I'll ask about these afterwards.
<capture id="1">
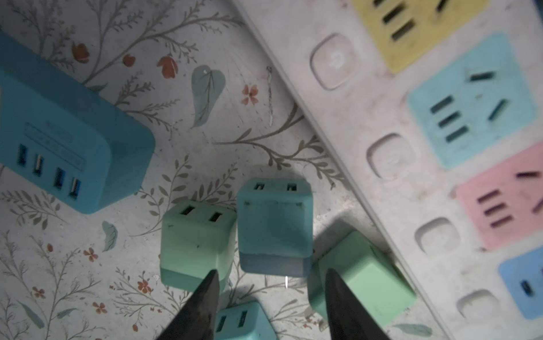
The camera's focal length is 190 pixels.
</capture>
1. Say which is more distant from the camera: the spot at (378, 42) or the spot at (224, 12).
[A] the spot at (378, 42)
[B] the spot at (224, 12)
B
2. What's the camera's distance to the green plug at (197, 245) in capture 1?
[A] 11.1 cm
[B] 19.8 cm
A
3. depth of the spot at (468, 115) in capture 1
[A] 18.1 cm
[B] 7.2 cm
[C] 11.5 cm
B
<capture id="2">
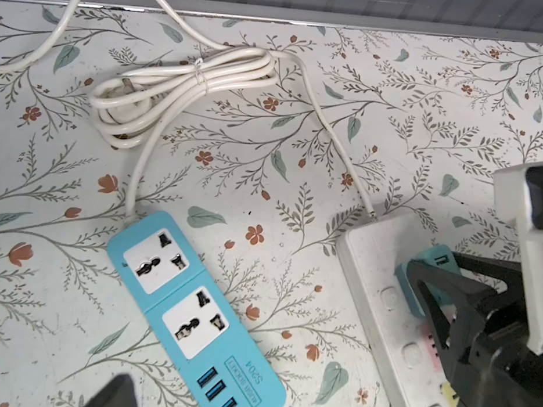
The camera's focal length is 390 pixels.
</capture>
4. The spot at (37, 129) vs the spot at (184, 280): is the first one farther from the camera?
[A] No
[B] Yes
B
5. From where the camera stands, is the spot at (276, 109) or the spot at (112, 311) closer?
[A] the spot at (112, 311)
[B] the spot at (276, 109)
A
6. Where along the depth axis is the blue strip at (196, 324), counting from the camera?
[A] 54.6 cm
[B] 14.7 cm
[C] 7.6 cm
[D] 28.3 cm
D
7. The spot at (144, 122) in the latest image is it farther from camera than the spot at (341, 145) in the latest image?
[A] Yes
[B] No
B
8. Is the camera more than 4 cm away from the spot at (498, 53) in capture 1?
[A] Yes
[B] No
A
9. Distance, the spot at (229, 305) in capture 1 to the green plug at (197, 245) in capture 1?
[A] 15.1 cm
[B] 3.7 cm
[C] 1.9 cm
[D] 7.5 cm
D
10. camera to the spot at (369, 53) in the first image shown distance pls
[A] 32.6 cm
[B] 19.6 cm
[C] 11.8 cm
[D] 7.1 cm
D
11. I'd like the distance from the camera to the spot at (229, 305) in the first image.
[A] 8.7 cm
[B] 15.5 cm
B
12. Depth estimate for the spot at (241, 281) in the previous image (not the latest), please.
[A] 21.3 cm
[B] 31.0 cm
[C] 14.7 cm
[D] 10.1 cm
C
